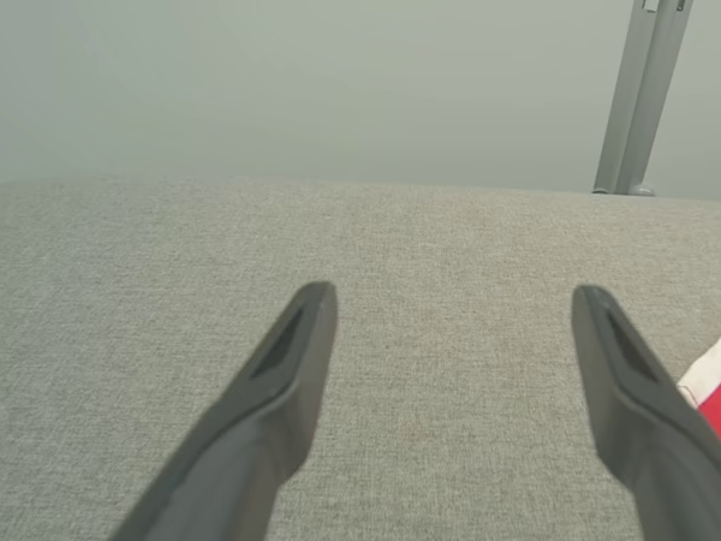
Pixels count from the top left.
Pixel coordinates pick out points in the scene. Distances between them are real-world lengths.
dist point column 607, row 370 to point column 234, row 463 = 0.05 metres
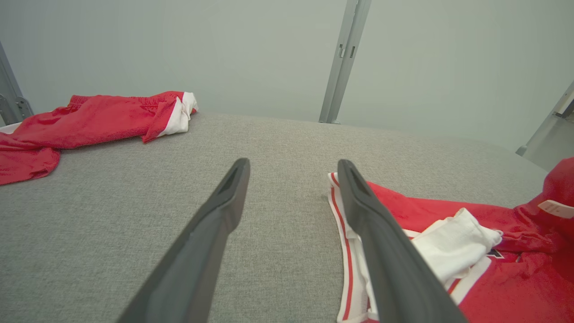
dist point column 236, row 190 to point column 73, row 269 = 0.19 metres
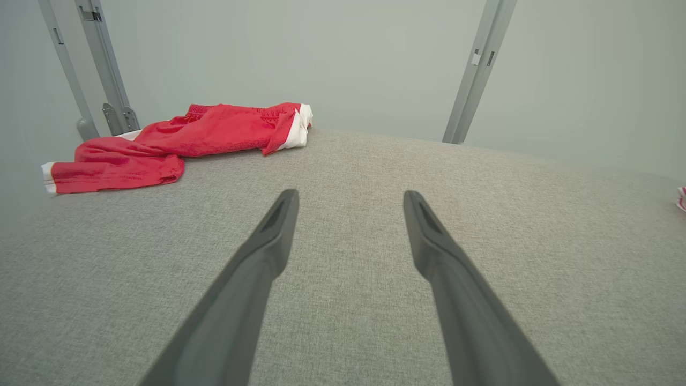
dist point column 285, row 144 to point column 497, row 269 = 0.28 metres
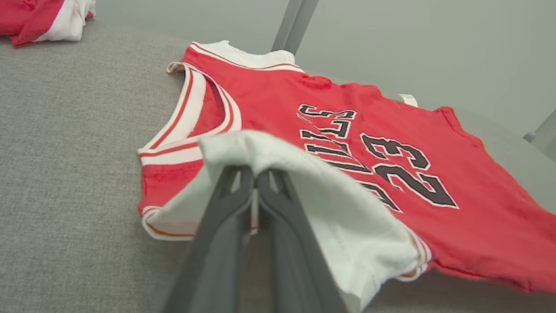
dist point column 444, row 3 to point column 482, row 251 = 0.79 metres
